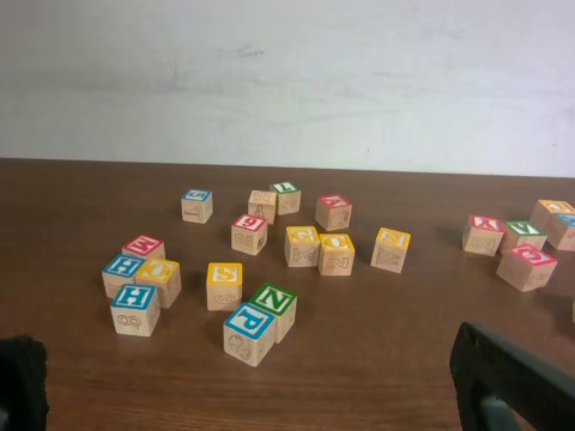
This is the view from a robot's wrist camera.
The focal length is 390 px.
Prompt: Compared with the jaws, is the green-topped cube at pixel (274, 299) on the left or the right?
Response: right

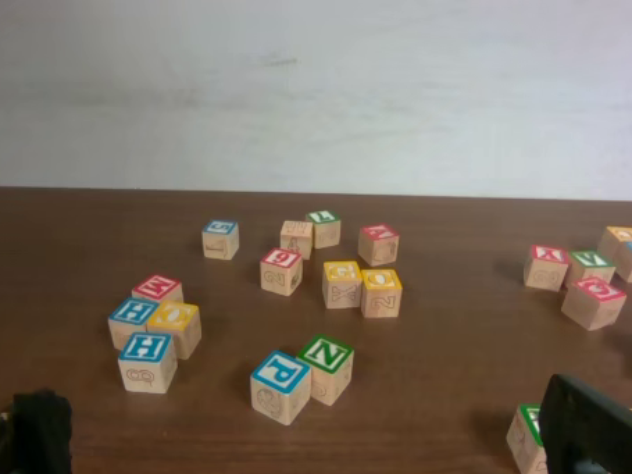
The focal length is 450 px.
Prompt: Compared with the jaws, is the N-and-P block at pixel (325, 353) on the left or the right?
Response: right

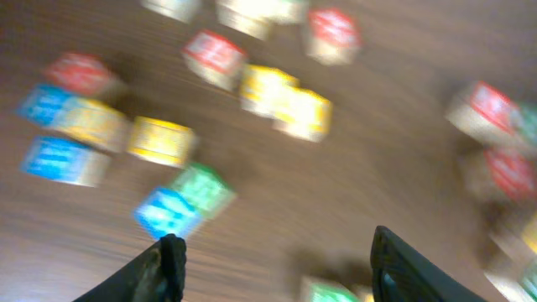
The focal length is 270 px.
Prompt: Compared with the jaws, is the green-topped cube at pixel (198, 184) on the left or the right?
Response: left

